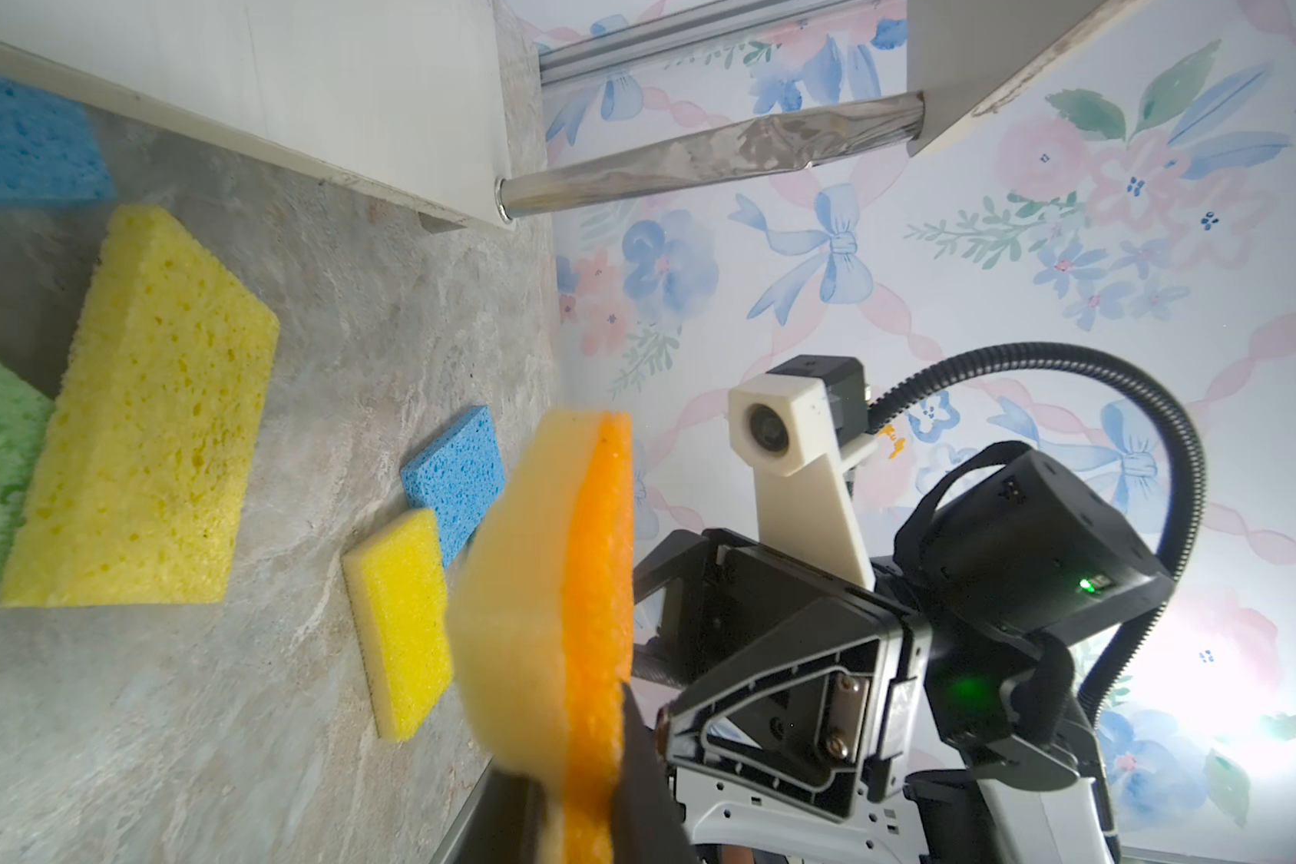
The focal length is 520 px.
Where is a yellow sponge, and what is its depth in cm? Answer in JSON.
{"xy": [126, 535], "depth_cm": 16.3}
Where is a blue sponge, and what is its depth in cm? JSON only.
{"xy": [454, 478], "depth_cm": 39.3}
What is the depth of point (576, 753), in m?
0.07
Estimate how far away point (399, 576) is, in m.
0.32
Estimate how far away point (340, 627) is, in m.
0.29
